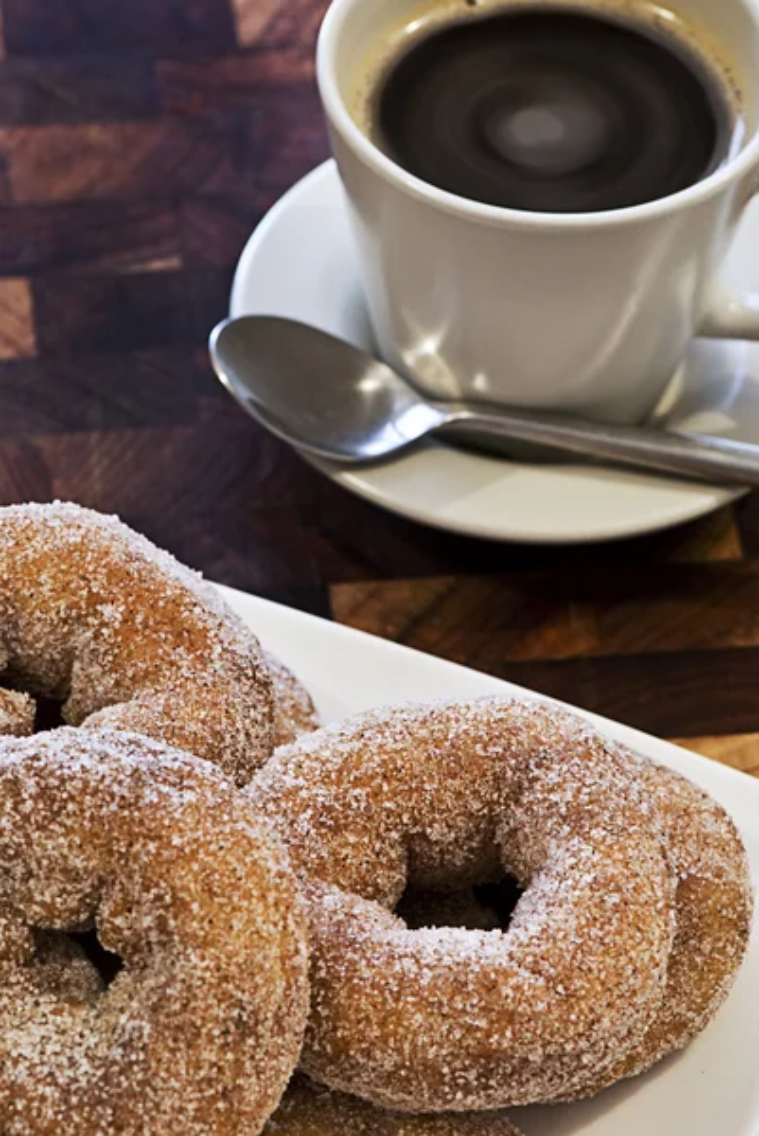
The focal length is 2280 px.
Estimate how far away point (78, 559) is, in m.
0.42
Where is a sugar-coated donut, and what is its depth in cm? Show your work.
Position in the image: (460, 839)
Opposite edges: (400, 710), (547, 1097)
Apparent size = √((547 − 400)² + (1097 − 710)²) = 414 px
Real size ≈ 7.1 cm
Depth = focal length × real size ÷ apparent size = 2280 × 7.1 ÷ 414 = 39.1 cm
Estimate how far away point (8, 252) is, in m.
0.57
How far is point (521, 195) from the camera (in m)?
0.49
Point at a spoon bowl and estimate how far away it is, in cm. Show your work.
Position in the image: (318, 390)
Opposite edges: (211, 341), (423, 436)
Apparent size = √((423 − 211)² + (436 − 341)²) = 232 px
Real size ≈ 5.3 cm
Depth = focal length × real size ÷ apparent size = 2280 × 5.3 ÷ 232 = 52.1 cm
